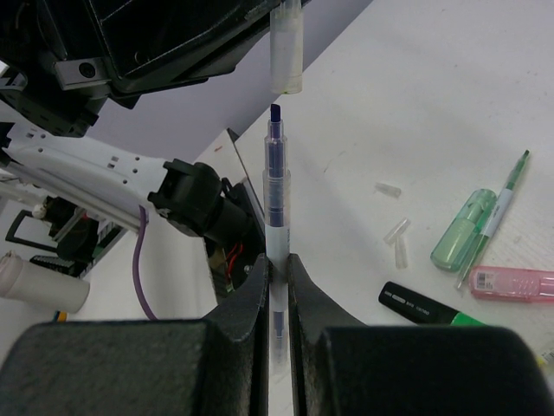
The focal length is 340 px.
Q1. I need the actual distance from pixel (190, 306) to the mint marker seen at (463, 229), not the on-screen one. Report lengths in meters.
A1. approximately 0.404 m

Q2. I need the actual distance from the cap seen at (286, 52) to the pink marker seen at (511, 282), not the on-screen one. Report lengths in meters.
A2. approximately 0.265 m

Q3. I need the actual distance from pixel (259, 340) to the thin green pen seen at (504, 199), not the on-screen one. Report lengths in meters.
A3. approximately 0.318 m

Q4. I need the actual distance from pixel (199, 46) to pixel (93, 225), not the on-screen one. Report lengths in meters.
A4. approximately 1.588 m

